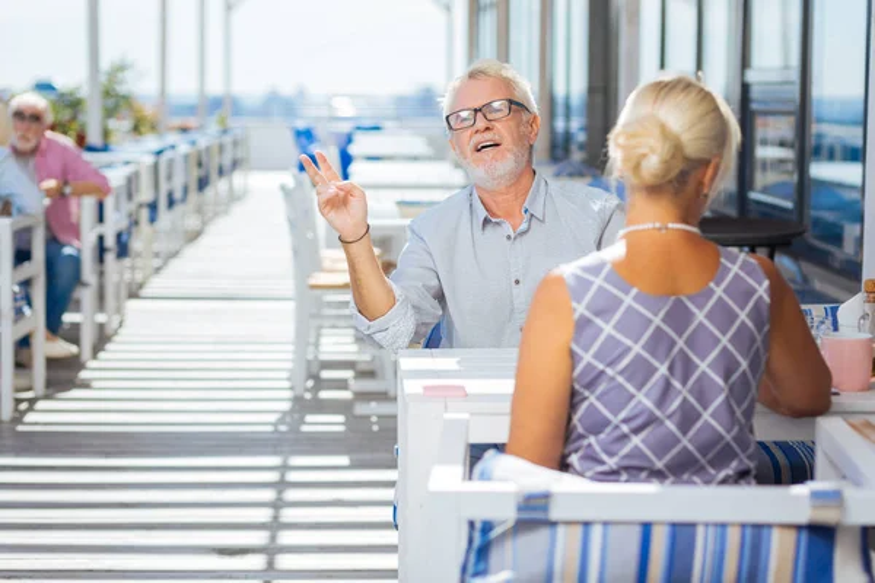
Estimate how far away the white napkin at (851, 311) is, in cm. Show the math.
Opposite edges: (857, 292), (857, 331)
True size ≈ 5.9 cm
Apparent size = 331 - 292 = 39 px
Focal length ≈ 1420 px
Distance from the camera = focal length * true size / apparent size = 1420 * 5.9 / 39 = 214.8 cm
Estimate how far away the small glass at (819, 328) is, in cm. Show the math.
Opposite edges: (805, 316), (821, 341)
True size ≈ 4.7 cm
Apparent size = sqrt((821 - 805)^2 + (341 - 316)^2) = 30 px
Distance from the camera = focal length * true size / apparent size = 1420 * 4.7 / 30 = 222.5 cm
